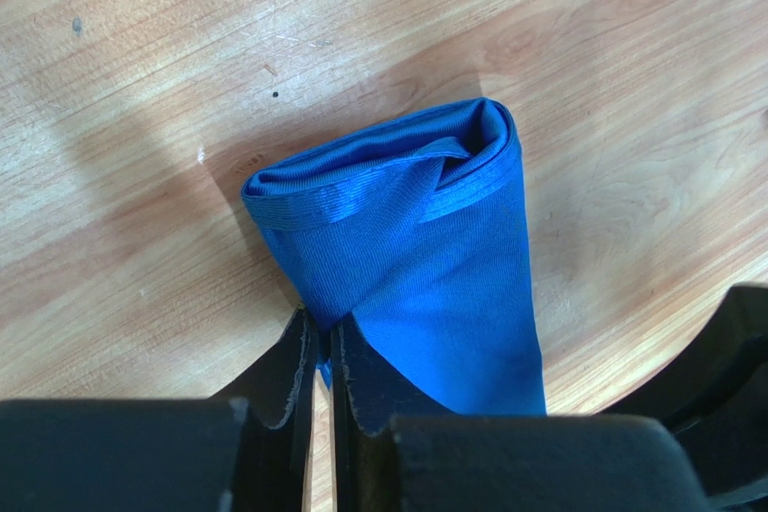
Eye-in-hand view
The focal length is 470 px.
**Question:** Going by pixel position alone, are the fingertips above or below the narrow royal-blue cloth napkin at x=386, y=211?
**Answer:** below

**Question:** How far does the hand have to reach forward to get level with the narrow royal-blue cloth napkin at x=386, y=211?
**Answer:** around 16mm

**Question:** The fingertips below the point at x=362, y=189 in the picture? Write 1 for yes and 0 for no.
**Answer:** 1

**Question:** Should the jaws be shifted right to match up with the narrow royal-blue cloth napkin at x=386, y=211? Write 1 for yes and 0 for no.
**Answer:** 1

